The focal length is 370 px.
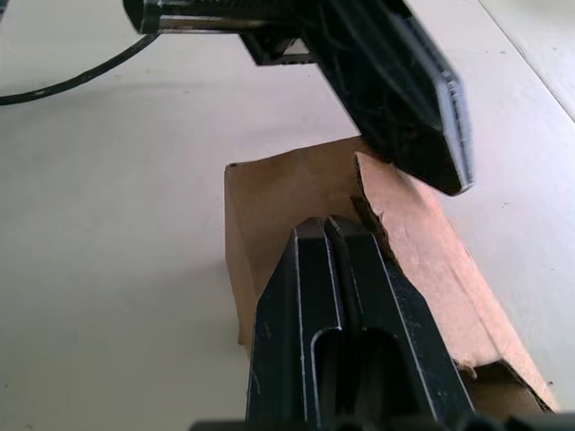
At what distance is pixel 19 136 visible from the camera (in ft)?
0.659

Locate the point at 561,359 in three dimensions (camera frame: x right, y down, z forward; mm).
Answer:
(112, 59, 151)

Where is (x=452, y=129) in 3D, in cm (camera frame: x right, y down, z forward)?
(4.6, -2.4, 10.3)

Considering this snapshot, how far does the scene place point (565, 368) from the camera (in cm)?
14.9

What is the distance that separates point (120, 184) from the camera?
7.47 inches

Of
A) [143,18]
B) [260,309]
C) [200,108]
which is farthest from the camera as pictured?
[200,108]

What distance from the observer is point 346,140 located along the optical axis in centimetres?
12.5

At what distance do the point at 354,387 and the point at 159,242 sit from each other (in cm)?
13.1

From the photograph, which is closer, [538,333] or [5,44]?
[538,333]

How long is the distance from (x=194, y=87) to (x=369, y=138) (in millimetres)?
147

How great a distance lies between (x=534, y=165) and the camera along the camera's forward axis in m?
0.216

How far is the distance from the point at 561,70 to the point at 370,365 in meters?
0.312

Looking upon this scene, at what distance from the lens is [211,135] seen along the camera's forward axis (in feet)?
0.695

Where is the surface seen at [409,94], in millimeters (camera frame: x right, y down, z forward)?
(33, -33, 102)

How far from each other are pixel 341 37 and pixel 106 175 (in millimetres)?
140

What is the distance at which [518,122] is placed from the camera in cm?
23.6

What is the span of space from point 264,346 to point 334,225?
0.042m

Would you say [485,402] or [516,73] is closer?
[485,402]

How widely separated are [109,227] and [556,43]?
13.69 inches

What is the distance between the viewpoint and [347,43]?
10.9 centimetres

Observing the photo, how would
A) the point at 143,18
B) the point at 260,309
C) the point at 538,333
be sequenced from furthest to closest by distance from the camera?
the point at 538,333 → the point at 143,18 → the point at 260,309

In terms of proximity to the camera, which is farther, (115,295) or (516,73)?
(516,73)

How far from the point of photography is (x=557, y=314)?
0.531 feet
